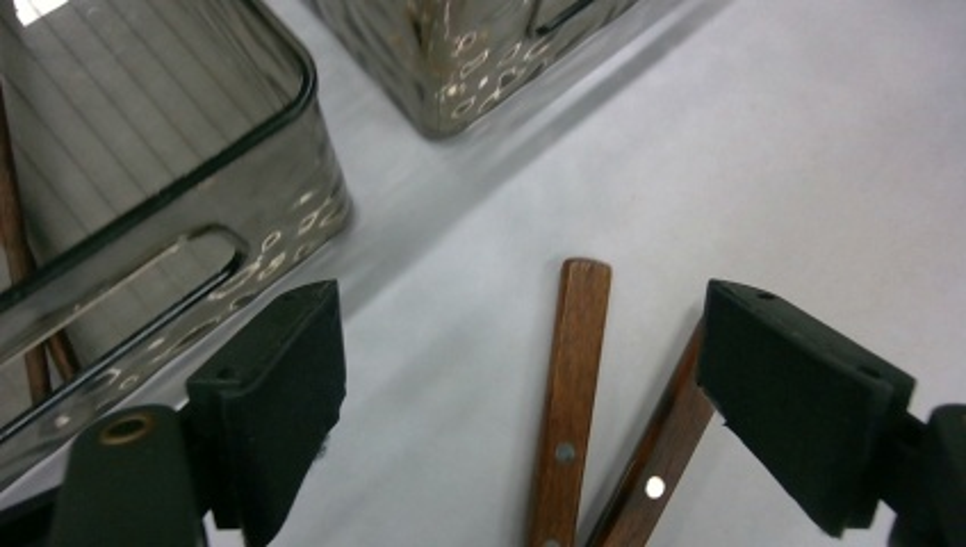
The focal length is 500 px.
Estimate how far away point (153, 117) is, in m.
0.165
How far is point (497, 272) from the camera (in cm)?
16.8
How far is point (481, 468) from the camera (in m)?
0.155
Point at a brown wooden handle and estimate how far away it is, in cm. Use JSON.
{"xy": [584, 276], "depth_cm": 16.0}
